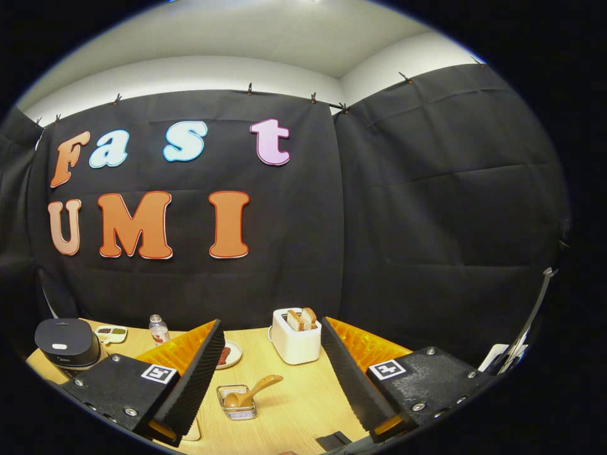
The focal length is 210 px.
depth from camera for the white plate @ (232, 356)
About 477 millimetres.

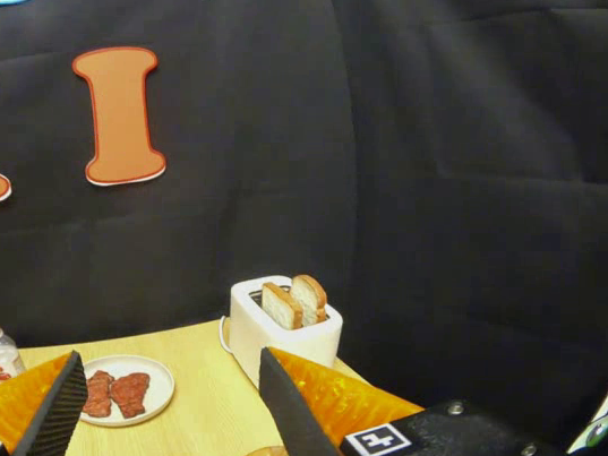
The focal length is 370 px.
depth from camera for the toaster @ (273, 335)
About 449 millimetres.

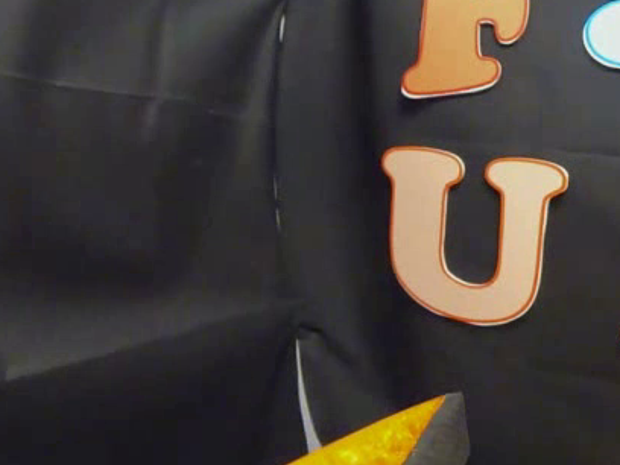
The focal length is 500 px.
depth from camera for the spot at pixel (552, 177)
About 620 millimetres.

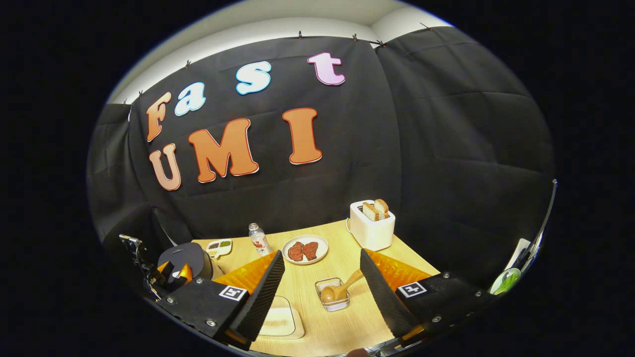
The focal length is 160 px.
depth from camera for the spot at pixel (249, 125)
About 622 millimetres.

